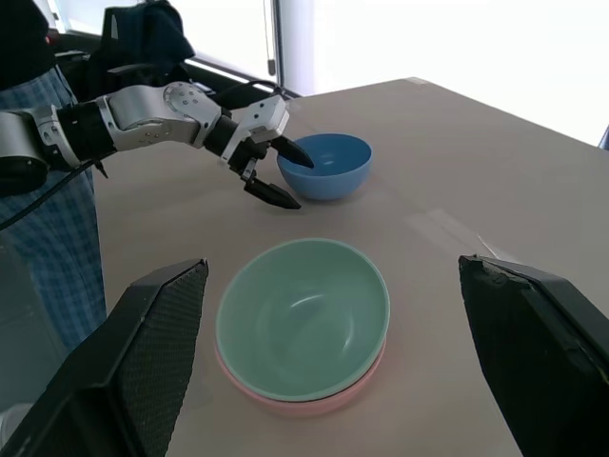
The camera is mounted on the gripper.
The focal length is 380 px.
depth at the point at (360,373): 25.2 cm
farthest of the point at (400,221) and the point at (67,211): The point at (67,211)
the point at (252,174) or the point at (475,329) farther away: The point at (252,174)
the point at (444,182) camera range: 54.8 cm
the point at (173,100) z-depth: 41.3 cm
